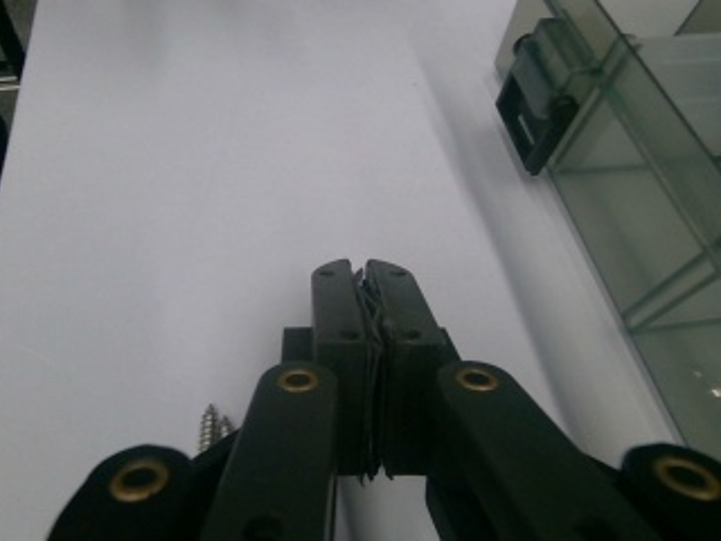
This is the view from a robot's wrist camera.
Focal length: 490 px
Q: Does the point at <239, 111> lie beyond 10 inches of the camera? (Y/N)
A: N
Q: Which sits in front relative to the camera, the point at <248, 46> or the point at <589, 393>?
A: the point at <589, 393>
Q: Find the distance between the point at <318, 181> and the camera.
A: 5.4 inches
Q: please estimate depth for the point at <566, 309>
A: 4.9 inches
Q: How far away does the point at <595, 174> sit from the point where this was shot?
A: 4.8 inches
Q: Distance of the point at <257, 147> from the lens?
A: 5.6 inches
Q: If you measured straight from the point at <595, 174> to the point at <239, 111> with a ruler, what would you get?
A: 3.9 inches
